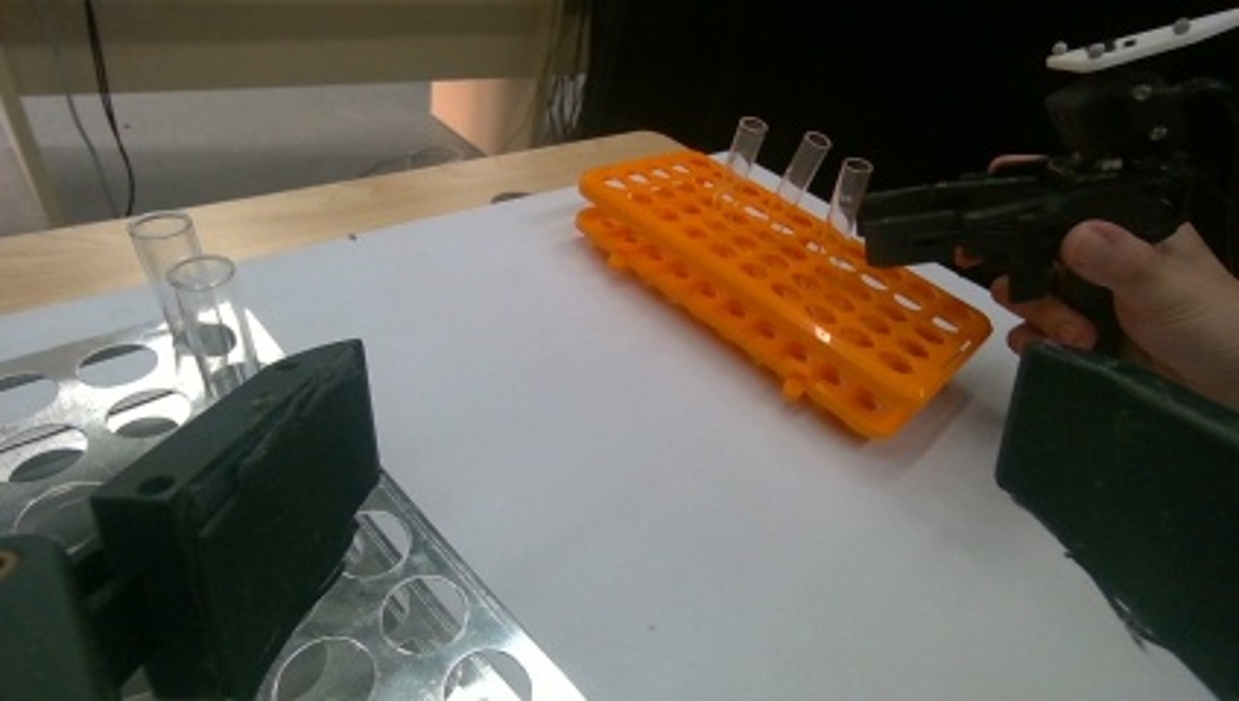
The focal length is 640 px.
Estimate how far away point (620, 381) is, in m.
0.335
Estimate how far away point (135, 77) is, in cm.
120.5
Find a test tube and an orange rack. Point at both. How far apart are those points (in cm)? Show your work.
Test tube: at (203, 273), depth ~ 16.3 cm
Orange rack: at (854, 328), depth ~ 33.2 cm
Difference across the image ~ 23.1 cm
Depth difference = 33.2 - 16.3 = 16.9 cm
Total distance = sqrt(difference across the image**2 + depth difference**2) = sqrt(23.1**2 + 16.9**2) = 28.6 cm
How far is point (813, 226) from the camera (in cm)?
42.0
